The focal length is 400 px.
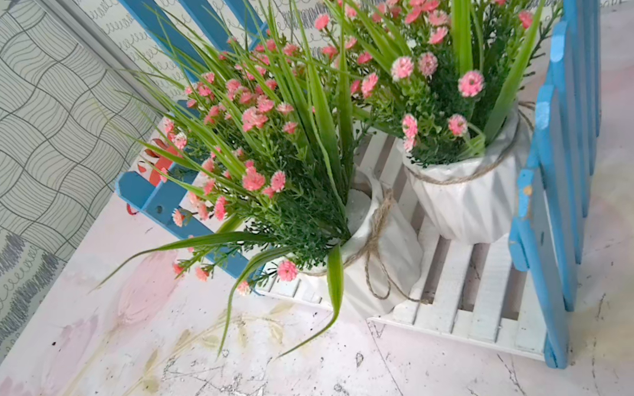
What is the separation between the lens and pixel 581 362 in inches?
8.86

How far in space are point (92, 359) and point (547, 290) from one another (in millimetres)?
532

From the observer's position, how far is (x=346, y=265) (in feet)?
0.84

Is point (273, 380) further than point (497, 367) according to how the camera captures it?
Yes

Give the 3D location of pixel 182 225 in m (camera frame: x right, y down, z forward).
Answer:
(-0.108, 0.023, 0.348)

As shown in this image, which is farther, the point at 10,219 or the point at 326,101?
the point at 10,219

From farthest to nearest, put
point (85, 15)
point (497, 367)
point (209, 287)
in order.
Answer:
point (85, 15)
point (209, 287)
point (497, 367)

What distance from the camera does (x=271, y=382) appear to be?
0.35m

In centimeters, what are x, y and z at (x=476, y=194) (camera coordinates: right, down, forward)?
(10.7, -0.2, 25.4)

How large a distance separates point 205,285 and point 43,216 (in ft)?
1.32

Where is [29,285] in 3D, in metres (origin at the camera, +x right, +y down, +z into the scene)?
(-0.457, 0.137, 0.704)

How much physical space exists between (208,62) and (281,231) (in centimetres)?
15.1

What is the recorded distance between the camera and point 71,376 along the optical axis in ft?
1.70

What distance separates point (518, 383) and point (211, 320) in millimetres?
319

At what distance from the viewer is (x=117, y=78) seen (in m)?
0.84

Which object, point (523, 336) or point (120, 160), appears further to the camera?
point (120, 160)

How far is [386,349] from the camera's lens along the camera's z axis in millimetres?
307

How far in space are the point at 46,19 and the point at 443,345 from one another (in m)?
0.81

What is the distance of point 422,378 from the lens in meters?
0.28

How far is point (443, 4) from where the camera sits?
0.715 feet

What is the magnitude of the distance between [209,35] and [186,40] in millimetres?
23

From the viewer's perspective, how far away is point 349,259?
25.8 cm

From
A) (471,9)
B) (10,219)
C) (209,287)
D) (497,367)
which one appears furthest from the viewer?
(10,219)
